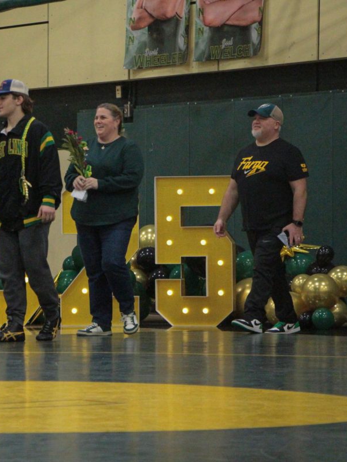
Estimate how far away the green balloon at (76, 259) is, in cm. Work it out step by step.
Endpoints: (74, 246), (80, 269)
Real span: about 22.9 cm
Span in the image = sqrt((80 - 74)^2 + (269 - 246)^2) = 24 px
Focal length: about 1930 px
Depth = focal length * real span / span in the image = 1930 * 22.9 / 24 = 1841.5 cm
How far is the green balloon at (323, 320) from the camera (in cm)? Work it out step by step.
Endpoints: (310, 318), (334, 318)
Real span: about 20.3 cm
Span in the image = 334 - 310 = 24 px
Depth = focal length * real span / span in the image = 1930 * 20.3 / 24 = 1632.5 cm
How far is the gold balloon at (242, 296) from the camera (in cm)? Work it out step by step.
Endpoints: (244, 278), (238, 317)
Real span: about 34.0 cm
Span in the image = sqrt((244 - 238)^2 + (317 - 278)^2) = 39 px
Depth = focal length * real span / span in the image = 1930 * 34.0 / 39 = 1682.6 cm
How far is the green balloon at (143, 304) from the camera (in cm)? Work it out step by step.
Endpoints: (135, 281), (143, 319)
Real span: about 35.7 cm
Span in the image = sqrt((143 - 135)^2 + (319 - 281)^2) = 39 px
Depth = focal length * real span / span in the image = 1930 * 35.7 / 39 = 1766.7 cm
